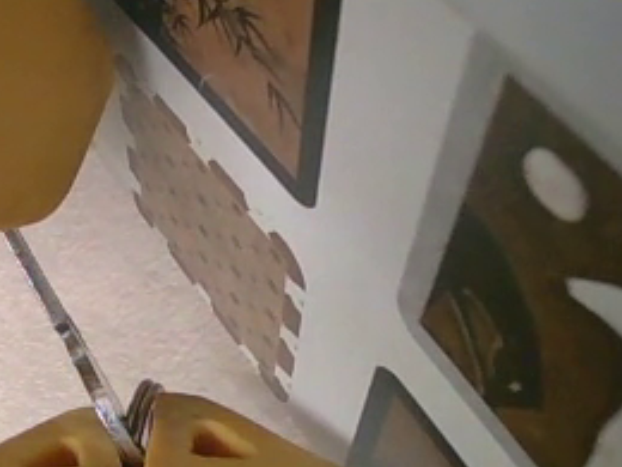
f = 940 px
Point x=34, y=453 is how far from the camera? 3.2 inches.
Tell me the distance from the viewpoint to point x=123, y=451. 3.2 inches.
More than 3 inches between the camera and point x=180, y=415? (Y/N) Y.
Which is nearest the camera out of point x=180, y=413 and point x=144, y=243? Point x=180, y=413.
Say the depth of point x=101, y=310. 6.4 inches.
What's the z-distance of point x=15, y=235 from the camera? 6.5 inches.
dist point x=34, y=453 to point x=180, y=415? 0.6 inches.
